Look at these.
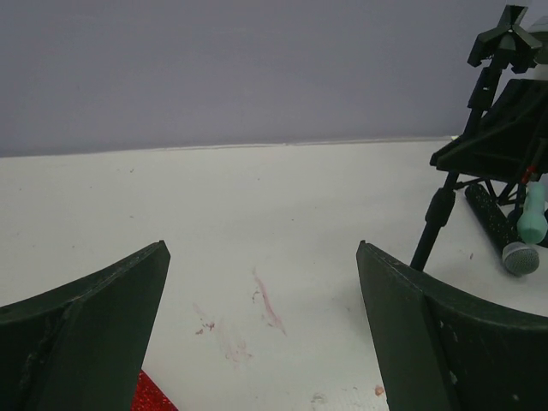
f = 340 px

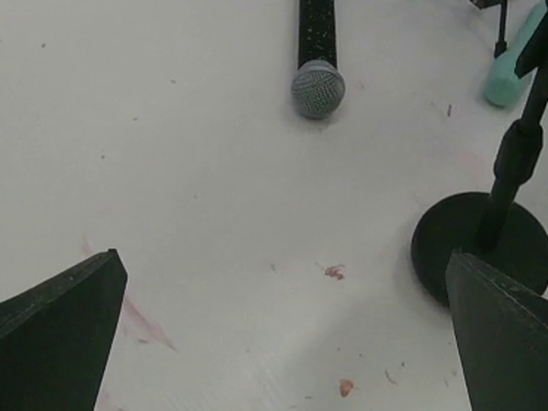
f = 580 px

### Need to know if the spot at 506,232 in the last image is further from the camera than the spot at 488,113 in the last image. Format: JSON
{"answer": false}

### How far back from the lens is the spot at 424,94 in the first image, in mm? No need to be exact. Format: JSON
{"answer_mm": 848}

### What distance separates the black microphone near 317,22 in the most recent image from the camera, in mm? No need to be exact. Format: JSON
{"answer_mm": 579}

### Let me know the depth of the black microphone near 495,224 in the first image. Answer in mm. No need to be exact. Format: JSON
{"answer_mm": 609}

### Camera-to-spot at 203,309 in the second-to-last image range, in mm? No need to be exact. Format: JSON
{"answer_mm": 426}

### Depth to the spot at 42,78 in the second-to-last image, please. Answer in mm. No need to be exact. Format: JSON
{"answer_mm": 558}

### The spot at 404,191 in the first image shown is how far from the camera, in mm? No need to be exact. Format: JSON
{"answer_mm": 707}

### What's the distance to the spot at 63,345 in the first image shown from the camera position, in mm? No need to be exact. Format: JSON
{"answer_mm": 77}

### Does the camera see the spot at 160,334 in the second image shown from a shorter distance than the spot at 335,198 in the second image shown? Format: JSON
{"answer": true}

